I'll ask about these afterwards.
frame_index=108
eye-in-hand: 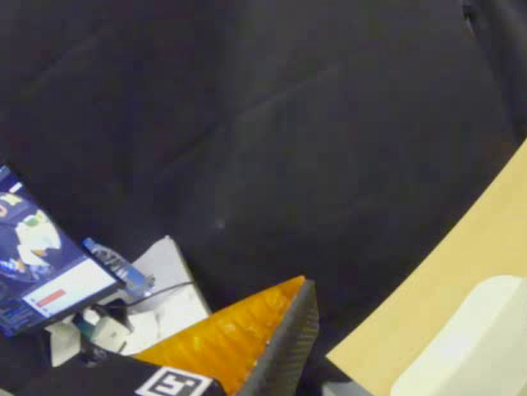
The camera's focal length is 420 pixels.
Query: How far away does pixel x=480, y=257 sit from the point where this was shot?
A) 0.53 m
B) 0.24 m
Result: A
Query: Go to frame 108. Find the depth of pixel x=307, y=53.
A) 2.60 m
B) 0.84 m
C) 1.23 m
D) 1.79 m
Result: B
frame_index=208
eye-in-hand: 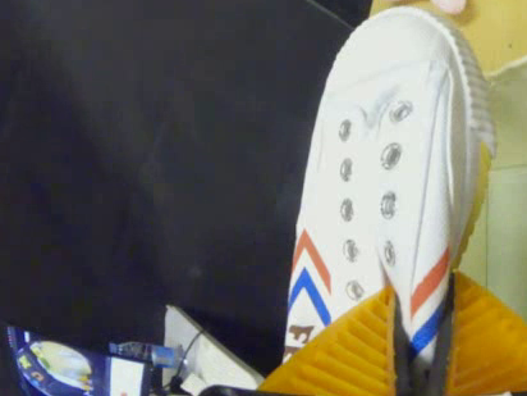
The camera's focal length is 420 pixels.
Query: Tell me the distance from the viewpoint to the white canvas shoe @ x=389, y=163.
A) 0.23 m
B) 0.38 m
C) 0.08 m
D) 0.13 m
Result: D
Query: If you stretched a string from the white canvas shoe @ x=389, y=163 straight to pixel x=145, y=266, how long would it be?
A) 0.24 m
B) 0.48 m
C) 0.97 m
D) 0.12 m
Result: C
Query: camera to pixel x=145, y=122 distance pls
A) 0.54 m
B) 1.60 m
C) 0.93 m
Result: C
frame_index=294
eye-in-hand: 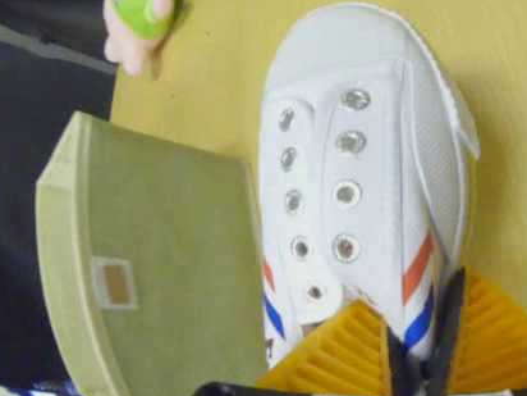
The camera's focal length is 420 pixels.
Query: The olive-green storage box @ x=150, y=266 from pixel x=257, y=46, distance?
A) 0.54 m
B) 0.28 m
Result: B
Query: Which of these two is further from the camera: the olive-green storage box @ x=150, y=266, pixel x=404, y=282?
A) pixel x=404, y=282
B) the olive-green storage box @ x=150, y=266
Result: B
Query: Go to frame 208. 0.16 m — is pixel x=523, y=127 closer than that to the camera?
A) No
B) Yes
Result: A
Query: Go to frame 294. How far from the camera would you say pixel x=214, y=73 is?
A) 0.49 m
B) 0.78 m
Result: A
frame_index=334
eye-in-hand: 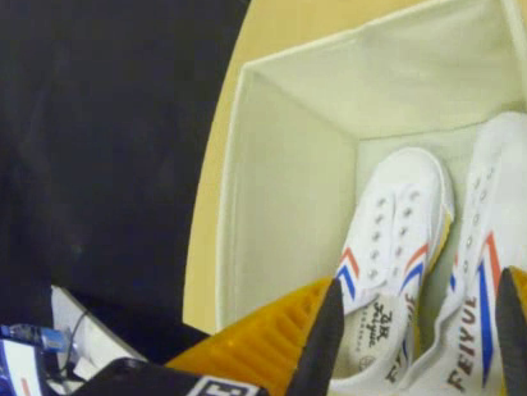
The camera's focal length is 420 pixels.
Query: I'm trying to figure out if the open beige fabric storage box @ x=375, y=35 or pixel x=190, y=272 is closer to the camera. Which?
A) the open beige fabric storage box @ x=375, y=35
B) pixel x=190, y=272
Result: A
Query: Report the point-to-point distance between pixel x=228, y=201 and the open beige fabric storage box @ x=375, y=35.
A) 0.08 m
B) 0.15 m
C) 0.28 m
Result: B
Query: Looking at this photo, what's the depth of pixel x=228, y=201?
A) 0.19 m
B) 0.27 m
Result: B
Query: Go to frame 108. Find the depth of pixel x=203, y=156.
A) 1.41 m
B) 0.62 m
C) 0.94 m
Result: C
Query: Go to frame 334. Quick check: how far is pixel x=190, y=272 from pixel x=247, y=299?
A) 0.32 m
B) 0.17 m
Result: A
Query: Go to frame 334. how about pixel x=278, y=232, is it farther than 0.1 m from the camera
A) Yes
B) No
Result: A
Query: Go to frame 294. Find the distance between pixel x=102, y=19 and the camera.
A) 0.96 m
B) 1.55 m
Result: A
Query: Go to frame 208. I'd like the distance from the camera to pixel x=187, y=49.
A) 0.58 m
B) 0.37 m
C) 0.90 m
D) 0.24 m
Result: C
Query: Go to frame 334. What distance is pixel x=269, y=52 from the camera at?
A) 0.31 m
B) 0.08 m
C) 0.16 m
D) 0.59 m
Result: D
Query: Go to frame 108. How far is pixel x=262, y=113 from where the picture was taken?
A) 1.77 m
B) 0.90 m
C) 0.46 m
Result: B
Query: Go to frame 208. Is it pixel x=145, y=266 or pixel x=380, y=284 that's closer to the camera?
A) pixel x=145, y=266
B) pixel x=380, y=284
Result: B
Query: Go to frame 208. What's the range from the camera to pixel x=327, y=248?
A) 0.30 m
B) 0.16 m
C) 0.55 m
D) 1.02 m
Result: B
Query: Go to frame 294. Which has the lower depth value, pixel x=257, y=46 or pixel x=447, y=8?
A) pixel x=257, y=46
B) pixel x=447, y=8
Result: B
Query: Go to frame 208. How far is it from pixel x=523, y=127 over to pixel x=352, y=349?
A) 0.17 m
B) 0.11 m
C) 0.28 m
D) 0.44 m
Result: C
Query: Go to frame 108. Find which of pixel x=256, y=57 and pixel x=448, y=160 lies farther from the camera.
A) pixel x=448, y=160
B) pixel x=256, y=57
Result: A
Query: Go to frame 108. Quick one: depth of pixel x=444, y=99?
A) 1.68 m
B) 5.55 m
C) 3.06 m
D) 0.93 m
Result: D
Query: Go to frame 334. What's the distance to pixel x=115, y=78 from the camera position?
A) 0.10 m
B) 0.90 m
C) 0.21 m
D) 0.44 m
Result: B
